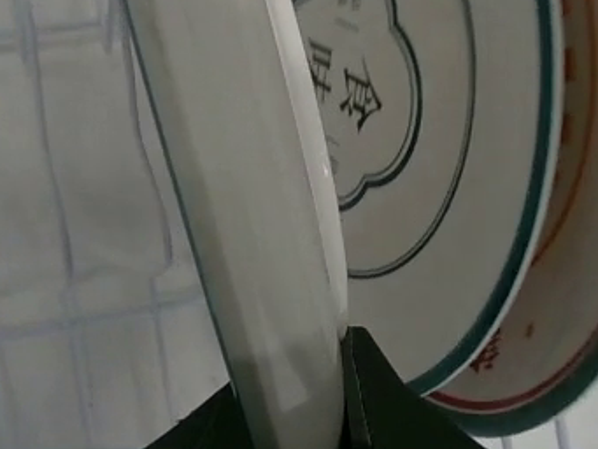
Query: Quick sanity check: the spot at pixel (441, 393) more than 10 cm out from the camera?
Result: yes
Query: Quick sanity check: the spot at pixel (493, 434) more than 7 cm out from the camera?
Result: yes
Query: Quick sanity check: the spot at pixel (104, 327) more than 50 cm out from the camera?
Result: no
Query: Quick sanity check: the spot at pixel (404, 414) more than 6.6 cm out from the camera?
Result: yes
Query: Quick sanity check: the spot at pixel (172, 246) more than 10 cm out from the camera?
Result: yes
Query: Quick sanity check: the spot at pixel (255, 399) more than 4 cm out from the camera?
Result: yes
